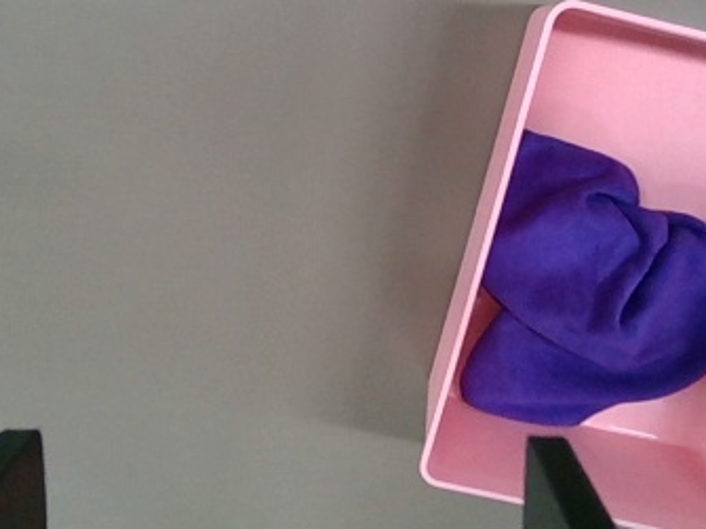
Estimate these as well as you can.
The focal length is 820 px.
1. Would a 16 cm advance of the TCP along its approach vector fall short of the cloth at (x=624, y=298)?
yes
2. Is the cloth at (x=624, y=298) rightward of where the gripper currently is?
yes
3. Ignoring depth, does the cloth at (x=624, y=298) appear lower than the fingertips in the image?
no
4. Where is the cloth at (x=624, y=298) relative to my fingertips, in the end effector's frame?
right by 20.6 cm, down by 8.4 cm, forward by 38.8 cm
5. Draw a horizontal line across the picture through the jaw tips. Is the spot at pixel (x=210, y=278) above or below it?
above
